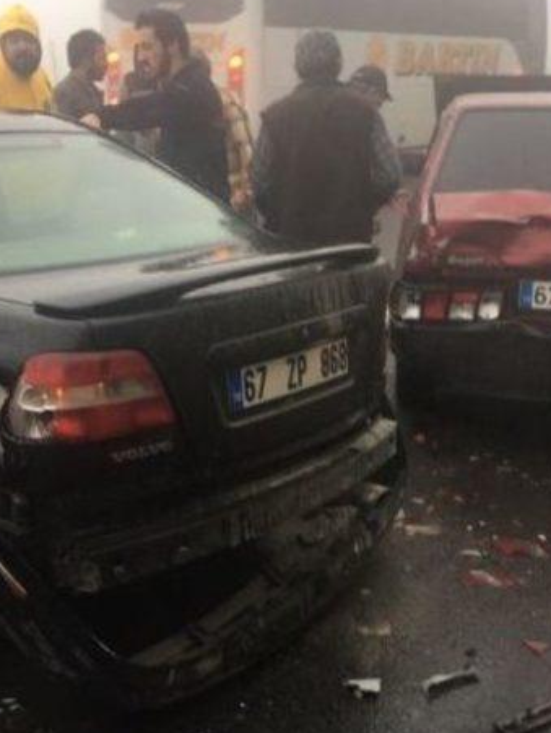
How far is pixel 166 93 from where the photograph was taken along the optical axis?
6.50 m

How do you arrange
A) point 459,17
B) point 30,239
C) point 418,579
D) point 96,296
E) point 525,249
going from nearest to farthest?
point 96,296
point 30,239
point 418,579
point 525,249
point 459,17

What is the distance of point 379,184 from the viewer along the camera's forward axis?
600cm

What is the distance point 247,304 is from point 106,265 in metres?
0.51

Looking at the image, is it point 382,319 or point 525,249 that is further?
point 525,249

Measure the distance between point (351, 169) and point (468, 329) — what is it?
3.96 ft

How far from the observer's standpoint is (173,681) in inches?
117

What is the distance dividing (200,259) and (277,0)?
1248 cm

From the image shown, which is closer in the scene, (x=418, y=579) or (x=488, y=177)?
(x=418, y=579)

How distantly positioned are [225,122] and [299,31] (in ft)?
30.9

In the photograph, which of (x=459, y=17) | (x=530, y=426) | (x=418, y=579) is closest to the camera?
(x=418, y=579)

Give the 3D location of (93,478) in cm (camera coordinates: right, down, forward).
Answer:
(-45, 28, 282)

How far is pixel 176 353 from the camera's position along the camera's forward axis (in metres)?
2.94

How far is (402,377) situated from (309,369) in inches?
101

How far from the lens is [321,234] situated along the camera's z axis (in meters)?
6.13

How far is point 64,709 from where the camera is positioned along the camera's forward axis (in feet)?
10.9

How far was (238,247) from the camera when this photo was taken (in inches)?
149

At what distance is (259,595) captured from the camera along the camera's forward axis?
3.25 metres

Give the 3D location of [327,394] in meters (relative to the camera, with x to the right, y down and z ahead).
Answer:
(0.16, 0.09, 3.53)

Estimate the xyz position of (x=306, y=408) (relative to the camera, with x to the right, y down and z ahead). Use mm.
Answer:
(92, 127, 3418)

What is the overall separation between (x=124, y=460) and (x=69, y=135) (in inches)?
70.2

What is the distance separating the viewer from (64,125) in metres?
4.34
